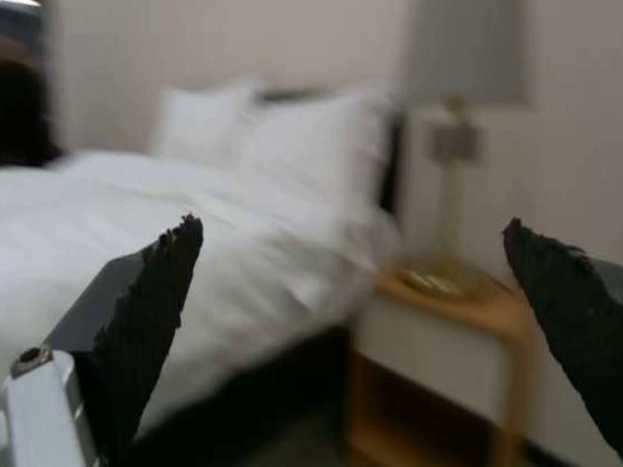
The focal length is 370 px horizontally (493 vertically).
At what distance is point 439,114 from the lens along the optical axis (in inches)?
49.34

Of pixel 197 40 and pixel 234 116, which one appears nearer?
pixel 234 116

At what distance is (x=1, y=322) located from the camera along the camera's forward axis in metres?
0.48

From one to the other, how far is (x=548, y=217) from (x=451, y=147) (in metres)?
0.33

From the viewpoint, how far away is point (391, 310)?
92.9 centimetres

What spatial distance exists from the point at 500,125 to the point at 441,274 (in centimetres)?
45.4

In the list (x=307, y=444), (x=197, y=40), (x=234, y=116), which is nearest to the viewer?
(x=307, y=444)

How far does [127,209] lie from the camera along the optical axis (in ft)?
3.00

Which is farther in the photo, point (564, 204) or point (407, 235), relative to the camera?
point (407, 235)

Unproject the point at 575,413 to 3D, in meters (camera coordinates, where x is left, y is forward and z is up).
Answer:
(-0.755, 1.016, -0.388)

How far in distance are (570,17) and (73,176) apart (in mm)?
1597

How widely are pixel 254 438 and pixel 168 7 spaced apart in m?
2.03

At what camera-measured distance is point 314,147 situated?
1252mm

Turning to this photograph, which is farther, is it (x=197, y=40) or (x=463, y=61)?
(x=197, y=40)

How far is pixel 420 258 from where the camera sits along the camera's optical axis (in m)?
1.10

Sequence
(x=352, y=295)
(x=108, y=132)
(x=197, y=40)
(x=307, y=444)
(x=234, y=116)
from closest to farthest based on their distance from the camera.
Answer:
(x=352, y=295), (x=307, y=444), (x=234, y=116), (x=197, y=40), (x=108, y=132)

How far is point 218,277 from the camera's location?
0.73 m

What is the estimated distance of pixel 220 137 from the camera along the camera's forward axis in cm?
165.2

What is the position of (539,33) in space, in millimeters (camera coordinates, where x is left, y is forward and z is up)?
(-664, 1040, 439)

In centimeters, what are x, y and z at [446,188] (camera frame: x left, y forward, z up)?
(-46.1, 123.3, 11.5)

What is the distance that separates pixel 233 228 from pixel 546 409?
3.268 feet

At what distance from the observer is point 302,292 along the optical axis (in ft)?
2.71

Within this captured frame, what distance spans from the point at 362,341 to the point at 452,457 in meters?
0.36
